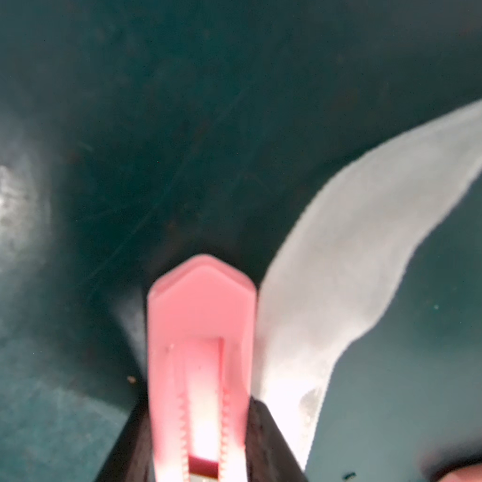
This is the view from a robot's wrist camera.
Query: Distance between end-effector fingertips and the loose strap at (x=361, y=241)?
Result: 6.7 centimeters.
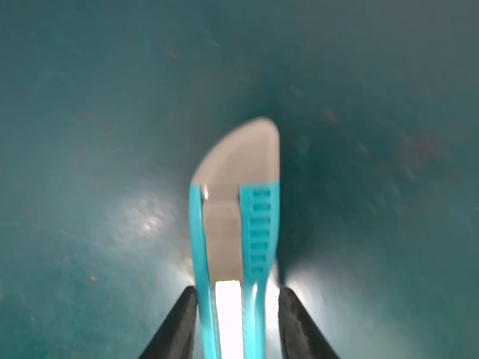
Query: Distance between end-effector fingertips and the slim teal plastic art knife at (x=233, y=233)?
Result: 3.7 centimeters.
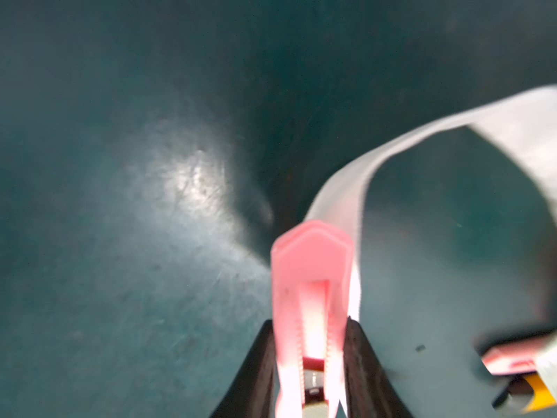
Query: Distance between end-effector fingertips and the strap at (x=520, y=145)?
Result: 11.4 centimeters.
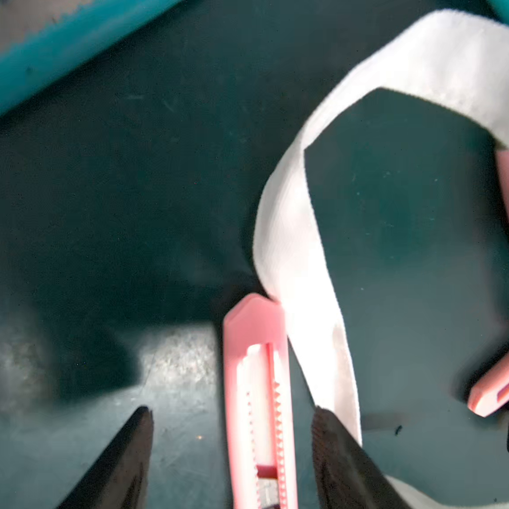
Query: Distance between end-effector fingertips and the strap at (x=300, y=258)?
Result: 6.0 centimeters.
